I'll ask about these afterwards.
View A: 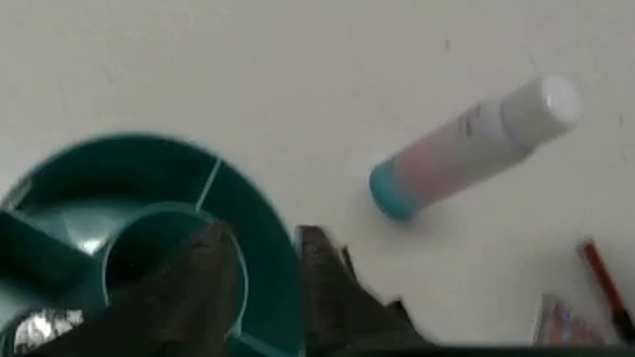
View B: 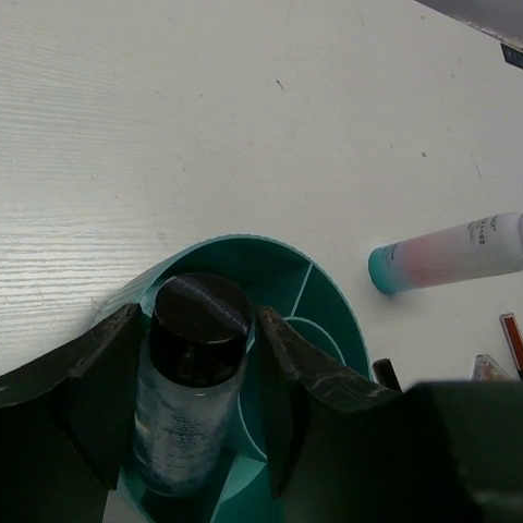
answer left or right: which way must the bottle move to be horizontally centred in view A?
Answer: left
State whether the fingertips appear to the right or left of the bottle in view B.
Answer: left
